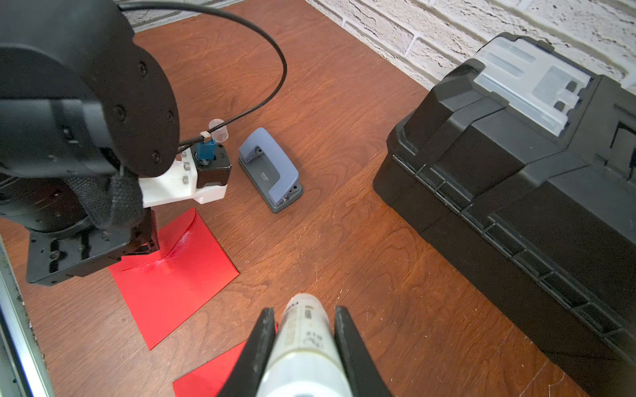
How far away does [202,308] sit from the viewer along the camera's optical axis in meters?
0.252

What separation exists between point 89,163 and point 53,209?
0.088 metres

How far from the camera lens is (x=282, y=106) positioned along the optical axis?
16.52 inches

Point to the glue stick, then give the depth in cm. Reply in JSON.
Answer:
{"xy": [305, 330], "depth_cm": 6.7}

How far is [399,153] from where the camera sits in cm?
25.7

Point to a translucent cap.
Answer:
(221,133)

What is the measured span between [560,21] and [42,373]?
74.6cm

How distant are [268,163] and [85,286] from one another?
0.828 ft

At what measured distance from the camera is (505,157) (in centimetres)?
19.0

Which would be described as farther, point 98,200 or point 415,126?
point 415,126

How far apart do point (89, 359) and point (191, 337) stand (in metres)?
0.096

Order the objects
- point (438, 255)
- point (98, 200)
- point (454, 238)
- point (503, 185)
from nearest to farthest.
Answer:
point (98, 200) → point (503, 185) → point (454, 238) → point (438, 255)

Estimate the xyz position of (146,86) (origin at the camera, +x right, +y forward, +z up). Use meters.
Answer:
(-0.079, 0.111, 0.050)

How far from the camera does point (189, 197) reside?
8.14 inches

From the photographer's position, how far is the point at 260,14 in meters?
0.556

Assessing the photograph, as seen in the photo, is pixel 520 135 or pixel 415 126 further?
pixel 415 126

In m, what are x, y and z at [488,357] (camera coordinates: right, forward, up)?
(0.216, 0.265, -0.181)

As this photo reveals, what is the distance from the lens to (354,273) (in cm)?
29.1

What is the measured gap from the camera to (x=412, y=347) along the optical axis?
0.855ft

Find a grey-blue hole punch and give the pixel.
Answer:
(270, 169)
